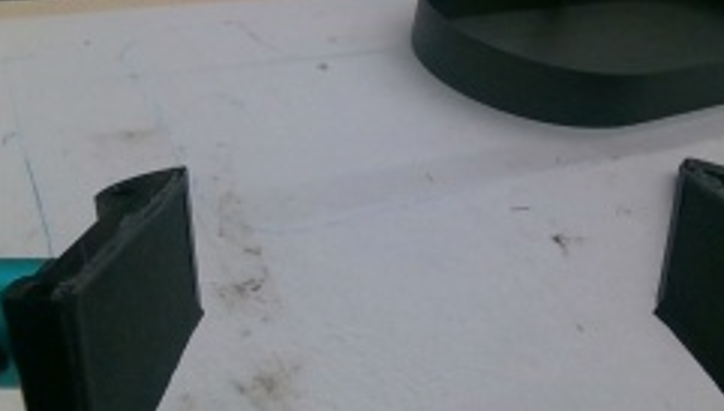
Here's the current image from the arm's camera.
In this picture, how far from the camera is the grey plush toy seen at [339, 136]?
not in frame
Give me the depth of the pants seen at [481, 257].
pants not visible
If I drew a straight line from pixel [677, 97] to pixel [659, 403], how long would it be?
about 19.2 cm
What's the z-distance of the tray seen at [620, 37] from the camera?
about 41.8 cm
